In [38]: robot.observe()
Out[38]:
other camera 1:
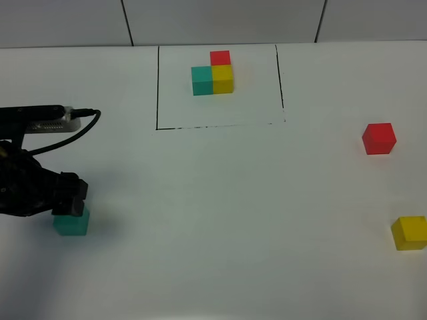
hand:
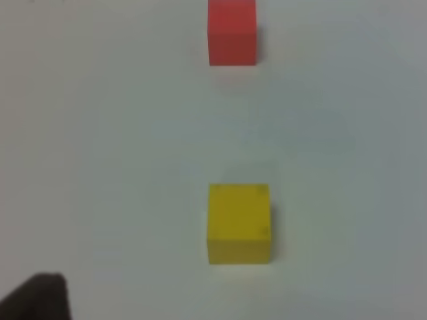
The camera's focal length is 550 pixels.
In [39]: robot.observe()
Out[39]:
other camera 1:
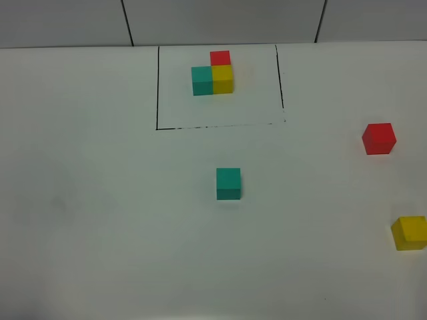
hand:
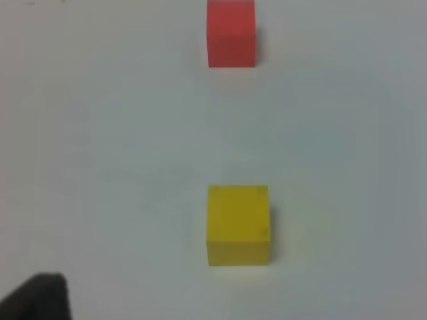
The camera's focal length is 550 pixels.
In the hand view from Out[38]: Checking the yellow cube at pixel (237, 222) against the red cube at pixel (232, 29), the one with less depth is the yellow cube.
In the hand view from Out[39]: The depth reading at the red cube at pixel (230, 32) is 17 in.
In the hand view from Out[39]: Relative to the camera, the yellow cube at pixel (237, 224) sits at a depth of 14 in.
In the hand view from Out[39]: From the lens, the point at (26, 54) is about 19 in away.
